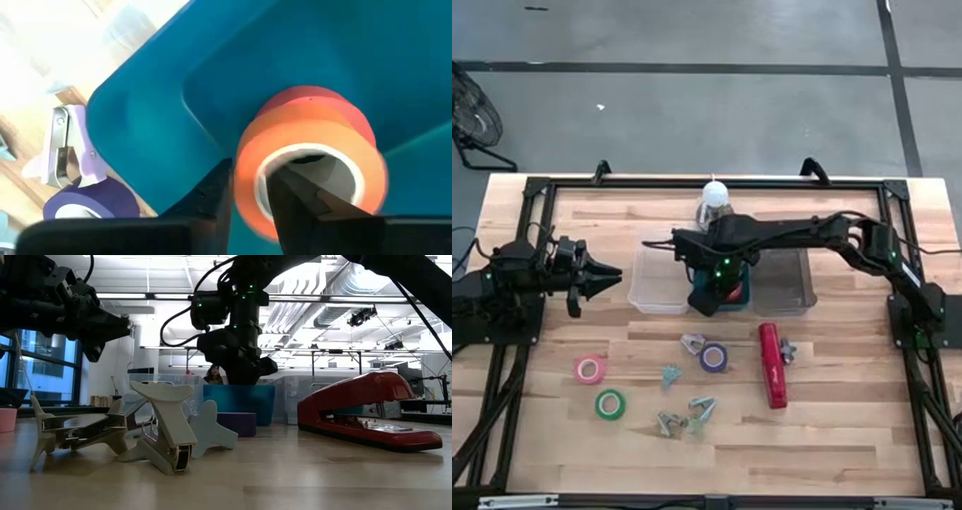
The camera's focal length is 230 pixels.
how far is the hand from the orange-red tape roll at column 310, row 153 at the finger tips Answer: Around 32 millimetres.
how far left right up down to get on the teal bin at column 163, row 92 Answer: 48 millimetres left / 30 millimetres up.
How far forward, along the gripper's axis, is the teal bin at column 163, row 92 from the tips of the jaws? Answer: Around 27 millimetres.
